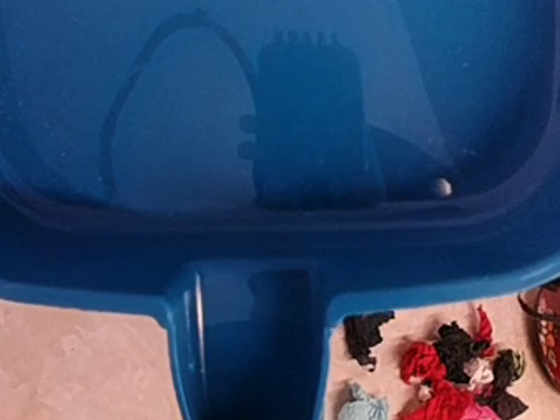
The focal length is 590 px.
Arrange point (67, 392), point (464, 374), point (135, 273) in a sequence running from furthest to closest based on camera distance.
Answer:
point (464, 374), point (67, 392), point (135, 273)

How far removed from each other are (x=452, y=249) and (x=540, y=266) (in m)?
0.014

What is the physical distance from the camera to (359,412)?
43.1cm

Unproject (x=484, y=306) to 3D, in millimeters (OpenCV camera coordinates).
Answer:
(218, 103, 598)

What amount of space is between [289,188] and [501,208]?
3.4 centimetres

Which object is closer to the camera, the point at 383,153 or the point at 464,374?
the point at 383,153

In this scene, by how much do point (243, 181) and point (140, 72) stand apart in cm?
2.5

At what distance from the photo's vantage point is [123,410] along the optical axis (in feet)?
1.152

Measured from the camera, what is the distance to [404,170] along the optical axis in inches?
3.60

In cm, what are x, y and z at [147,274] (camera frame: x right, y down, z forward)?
(-1.7, 0.8, 7.4)

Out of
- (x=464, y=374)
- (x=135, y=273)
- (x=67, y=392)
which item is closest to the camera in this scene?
(x=135, y=273)

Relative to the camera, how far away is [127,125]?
9.2 centimetres

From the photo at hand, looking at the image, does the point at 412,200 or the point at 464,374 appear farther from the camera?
the point at 464,374

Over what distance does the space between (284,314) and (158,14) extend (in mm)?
52

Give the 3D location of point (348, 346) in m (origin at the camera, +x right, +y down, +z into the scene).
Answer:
(0.056, 0.111, 0.469)

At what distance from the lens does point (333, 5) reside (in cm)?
9.0

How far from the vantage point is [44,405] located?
0.323 m

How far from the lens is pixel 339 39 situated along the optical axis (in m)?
0.090

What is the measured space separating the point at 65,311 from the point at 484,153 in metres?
0.324

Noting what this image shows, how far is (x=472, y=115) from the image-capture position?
0.090 m

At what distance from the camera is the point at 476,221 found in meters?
0.088

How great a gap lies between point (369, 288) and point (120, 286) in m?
0.030
